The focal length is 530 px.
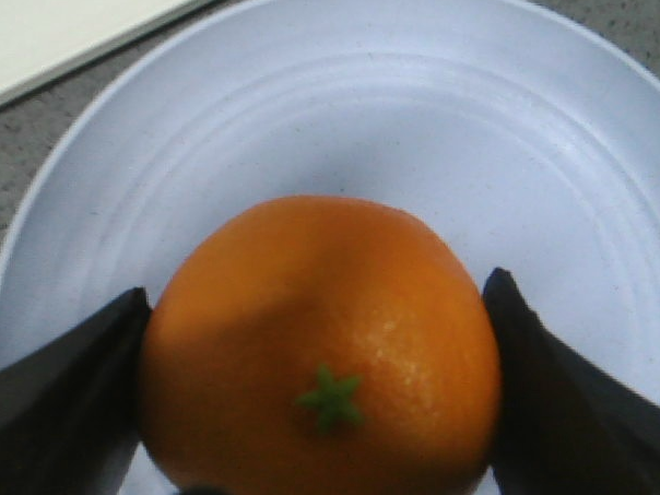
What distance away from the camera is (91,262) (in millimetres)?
164

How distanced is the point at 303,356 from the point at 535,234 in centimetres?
13.1

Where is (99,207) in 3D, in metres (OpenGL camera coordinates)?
(-0.070, 0.012, -0.165)

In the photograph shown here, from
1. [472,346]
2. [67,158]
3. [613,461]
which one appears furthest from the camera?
[67,158]

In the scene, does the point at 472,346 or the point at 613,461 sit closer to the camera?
the point at 613,461

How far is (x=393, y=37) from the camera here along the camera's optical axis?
181 millimetres

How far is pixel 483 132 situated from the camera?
0.624 ft

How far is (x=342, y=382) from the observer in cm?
8.2

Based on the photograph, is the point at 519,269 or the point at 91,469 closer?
the point at 91,469

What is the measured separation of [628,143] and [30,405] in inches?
7.17

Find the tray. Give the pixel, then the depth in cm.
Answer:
[80,24], 19.1 cm

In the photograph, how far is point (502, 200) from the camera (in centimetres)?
18.8

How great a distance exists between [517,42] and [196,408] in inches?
6.09

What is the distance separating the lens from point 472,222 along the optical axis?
7.39 inches

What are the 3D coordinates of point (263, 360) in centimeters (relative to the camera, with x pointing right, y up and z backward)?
(-1.0, -1.7, -8.4)

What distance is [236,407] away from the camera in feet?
0.275

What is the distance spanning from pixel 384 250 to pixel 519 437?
0.040m

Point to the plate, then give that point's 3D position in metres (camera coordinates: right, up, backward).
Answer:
(417, 120), at (0.032, 0.046, -0.191)

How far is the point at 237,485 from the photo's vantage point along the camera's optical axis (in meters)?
0.085
